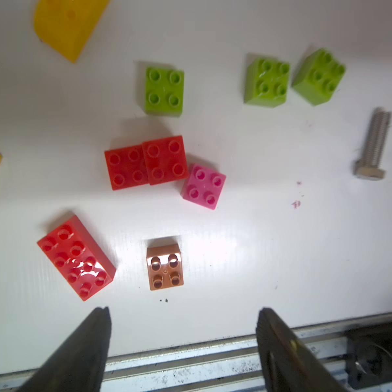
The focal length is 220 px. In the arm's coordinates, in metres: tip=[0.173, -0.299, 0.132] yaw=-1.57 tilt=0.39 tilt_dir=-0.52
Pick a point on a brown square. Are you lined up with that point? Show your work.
Brown square: pixel (164, 268)
Going straight down, the gripper lands at: (159, 235)
Gap right in the image ~ 0.002 m
Gap up in the image ~ -0.025 m
Image right, in the arm's axes = (cos(yaw), sin(yaw)) = (cos(-1.57), sin(-1.57)) = (0.001, -1.000)
Image up, in the arm's axes = (-sin(yaw), cos(yaw)) = (1.000, 0.001)
Move = gap right * image right + gap up * image up = 0.002 * (0.001, -1.000) + (-0.025) * (1.000, 0.001) = (-0.025, -0.002) m
Goal = tip + move = (0.173, -0.299) + (-0.025, -0.002) = (0.148, -0.301) m
Distance to move = sqrt((-0.025)**2 + (-0.002)**2) = 0.025 m
Lined up (within 0.02 m)? 0.025 >= 0.02, so no
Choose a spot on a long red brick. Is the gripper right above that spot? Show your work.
Long red brick: pixel (76, 258)
Going straight down, the gripper lands at: (159, 235)
Gap right in the image ~ -0.071 m
Gap up in the image ~ -0.010 m
Image right, in the arm's axes = (cos(yaw), sin(yaw)) = (cos(-1.57), sin(-1.57)) = (0.001, -1.000)
Image up, in the arm's axes = (-sin(yaw), cos(yaw)) = (1.000, 0.001)
Move = gap right * image right + gap up * image up = -0.071 * (0.001, -1.000) + (-0.010) * (1.000, 0.001) = (-0.010, 0.071) m
Goal = tip + move = (0.173, -0.299) + (-0.010, 0.071) = (0.163, -0.228) m
Distance to move = sqrt((-0.010)**2 + 0.071**2) = 0.072 m
Lined up (within 0.02 m)? 0.072 >= 0.02, so no
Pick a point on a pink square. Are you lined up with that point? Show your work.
Pink square: pixel (203, 185)
Going straight down, the gripper lands at: (159, 235)
Gap right in the image ~ 0.036 m
Gap up in the image ~ 0.045 m
Image right, in the arm's axes = (cos(yaw), sin(yaw)) = (cos(-1.57), sin(-1.57)) = (0.001, -1.000)
Image up, in the arm's axes = (-sin(yaw), cos(yaw)) = (1.000, 0.001)
Move = gap right * image right + gap up * image up = 0.036 * (0.001, -1.000) + 0.045 * (1.000, 0.001) = (0.045, -0.036) m
Goal = tip + move = (0.173, -0.299) + (0.045, -0.036) = (0.218, -0.335) m
Distance to move = sqrt(0.045**2 + (-0.036)**2) = 0.058 m
Lined up (within 0.02 m)? 0.058 >= 0.02, so no
